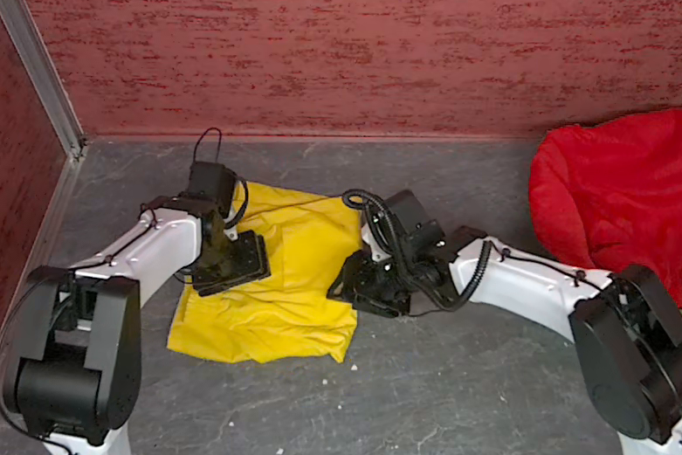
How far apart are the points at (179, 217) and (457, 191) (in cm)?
60.8
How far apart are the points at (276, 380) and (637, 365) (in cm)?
54.1
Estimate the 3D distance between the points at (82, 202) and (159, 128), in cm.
20.9
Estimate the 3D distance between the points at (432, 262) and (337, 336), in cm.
27.9
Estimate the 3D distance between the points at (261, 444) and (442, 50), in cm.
70.0
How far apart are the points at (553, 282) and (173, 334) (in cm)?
58.5
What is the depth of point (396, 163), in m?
1.210
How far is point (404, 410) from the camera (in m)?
0.898
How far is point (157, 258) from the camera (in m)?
0.619
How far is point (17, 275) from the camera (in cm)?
109.3
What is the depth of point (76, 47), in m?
1.108
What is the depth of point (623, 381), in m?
0.536
